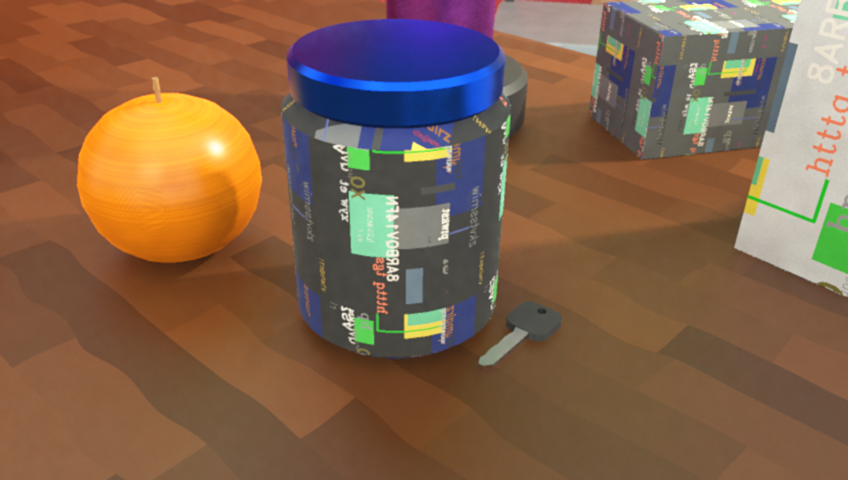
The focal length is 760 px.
depth reading for point column 373, row 257 (inches):
10.1
depth reading for point column 686, row 98 (inches):
16.7
depth reading for the jar near column 396, row 182 (inches):
9.5
depth reading for the key near column 523, row 328 (inches):
11.7
depth reading for point column 282, row 205 (inches):
15.2
